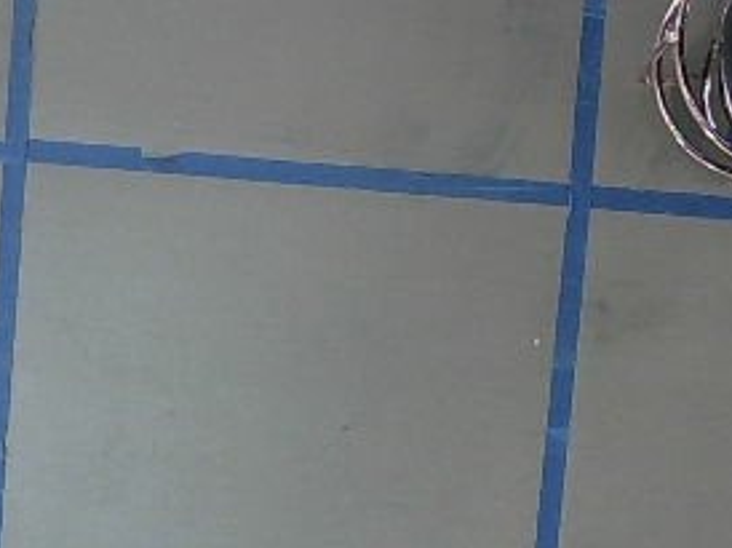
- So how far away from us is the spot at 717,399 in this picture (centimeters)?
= 52.3
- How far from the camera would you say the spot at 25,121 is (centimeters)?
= 55.4
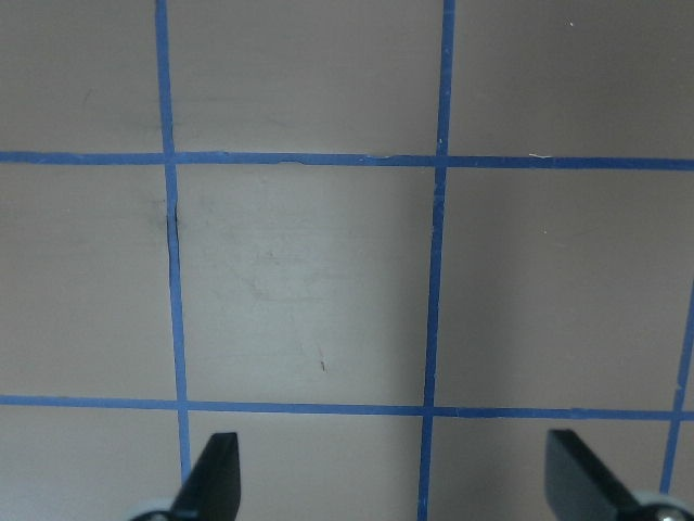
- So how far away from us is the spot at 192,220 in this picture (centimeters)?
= 45.5
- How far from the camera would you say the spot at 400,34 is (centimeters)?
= 42.1
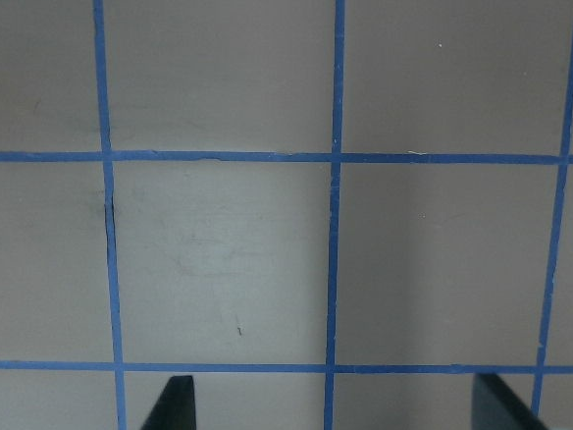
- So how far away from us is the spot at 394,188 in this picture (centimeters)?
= 48.1
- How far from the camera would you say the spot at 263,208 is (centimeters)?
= 48.7
